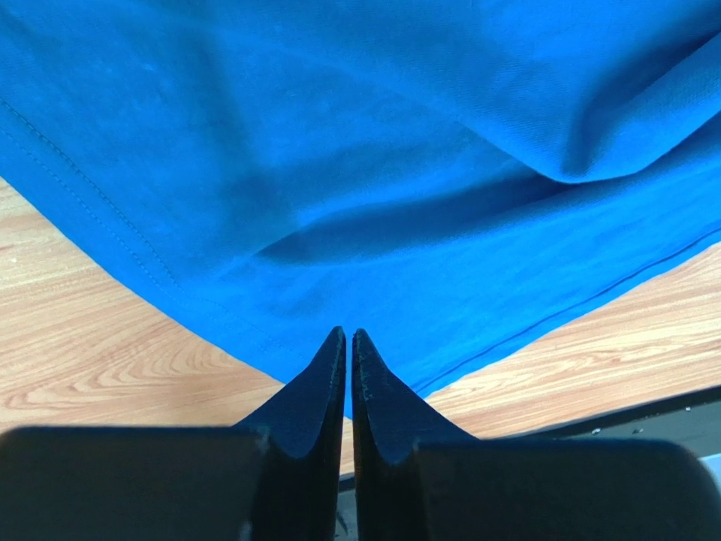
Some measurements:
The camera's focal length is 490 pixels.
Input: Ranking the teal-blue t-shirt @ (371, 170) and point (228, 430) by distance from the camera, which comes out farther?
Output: the teal-blue t-shirt @ (371, 170)
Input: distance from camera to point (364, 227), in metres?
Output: 0.170 m
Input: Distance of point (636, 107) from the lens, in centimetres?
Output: 14.1 cm
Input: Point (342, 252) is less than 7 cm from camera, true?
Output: no
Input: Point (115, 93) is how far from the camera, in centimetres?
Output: 12.5 cm
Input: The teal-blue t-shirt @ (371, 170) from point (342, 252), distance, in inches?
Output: 1.3 in
